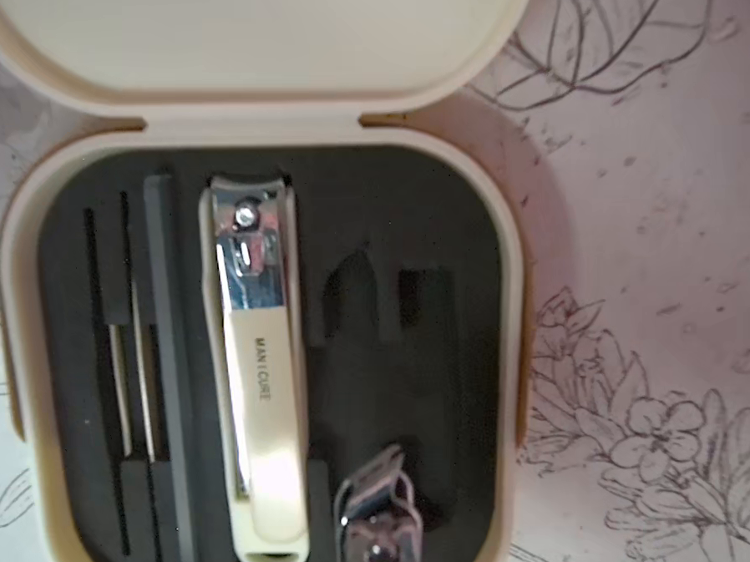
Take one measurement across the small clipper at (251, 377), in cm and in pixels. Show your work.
True size ≈ 1.8 cm
Endpoints: (218, 379), (303, 374)
Size in pixels = √((303 − 218)² + (379 − 374)²) = 85 px
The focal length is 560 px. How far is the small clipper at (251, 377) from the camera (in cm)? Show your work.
Distance = focal length × true size ÷ size in pixels = 560 × 1.8 ÷ 85 = 11.9 cm
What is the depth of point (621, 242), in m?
0.130
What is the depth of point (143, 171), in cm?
11.6
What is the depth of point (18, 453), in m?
0.142
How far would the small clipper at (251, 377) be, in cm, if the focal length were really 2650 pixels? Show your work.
Distance = focal length × true size ÷ size in pixels = 2650 × 1.8 ÷ 85 = 56.1 cm
